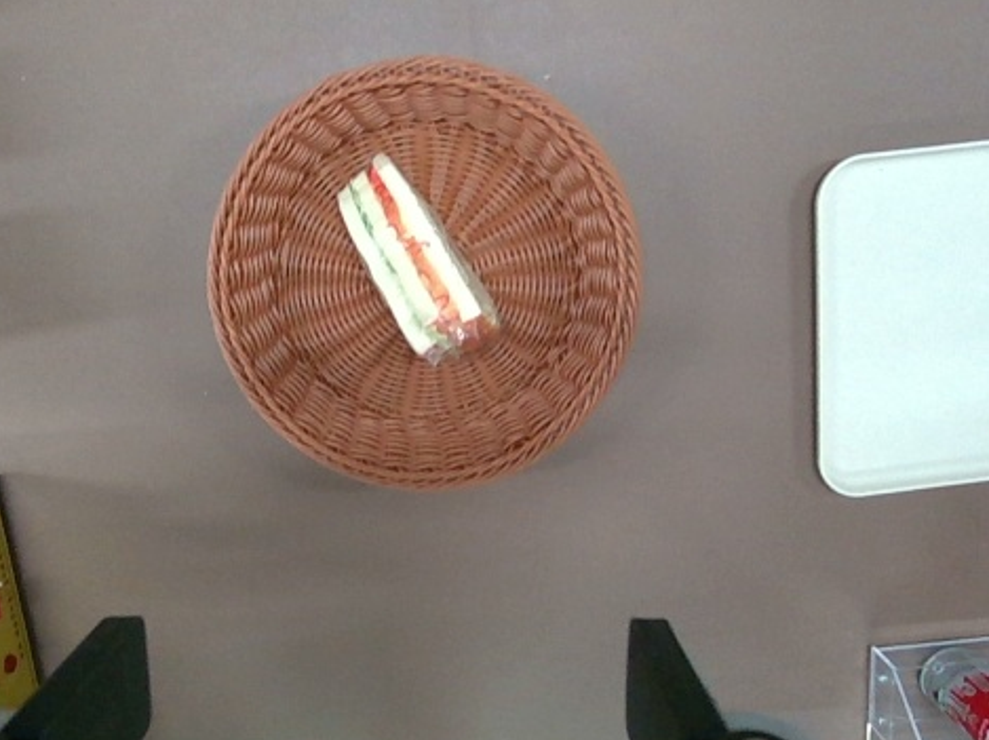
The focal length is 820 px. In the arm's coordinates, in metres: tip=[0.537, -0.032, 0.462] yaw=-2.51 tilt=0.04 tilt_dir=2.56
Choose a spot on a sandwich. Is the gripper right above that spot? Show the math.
Sandwich: at (418, 260)
Spot straight below the gripper: (422, 344)
Offset right in the image: about -0.002 m
Offset up in the image: about 0.048 m
Image right, in the arm's axes = (cos(yaw), sin(yaw)) = (cos(-2.51), sin(-2.51)) = (-0.807, -0.590)
Image up, in the arm's axes = (-sin(yaw), cos(yaw)) = (0.590, -0.807)
Move = offset right * image right + offset up * image up = -0.002 * (-0.807, -0.590) + 0.048 * (0.590, -0.807) = (0.030, -0.038) m
New position = tip + move = (0.537, -0.032) + (0.030, -0.038) = (0.567, -0.070) m
Distance to move = sqrt(0.030^2 + (-0.038)^2) = 0.048 m
Lined up (within 0.02 m)? 0.048 >= 0.02, so no
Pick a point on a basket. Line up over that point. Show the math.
Basket: at (283, 361)
Spot straight below the gripper: (422, 344)
Offset right in the image: about -0.103 m
Offset up in the image: about -0.030 m
Image right, in the arm's axes = (cos(yaw), sin(yaw)) = (cos(-2.51), sin(-2.51)) = (-0.807, -0.590)
Image up, in the arm's axes = (-sin(yaw), cos(yaw)) = (0.590, -0.807)
Move = offset right * image right + offset up * image up = -0.103 * (-0.807, -0.590) + (-0.030) * (0.590, -0.807) = (0.065, 0.085) m
New position = tip + move = (0.537, -0.032) + (0.065, 0.085) = (0.602, 0.053) m
Distance to move = sqrt(0.065^2 + 0.085^2) = 0.107 m
Lined up before moving (within 0.02 m)? 0.107 >= 0.02, so no
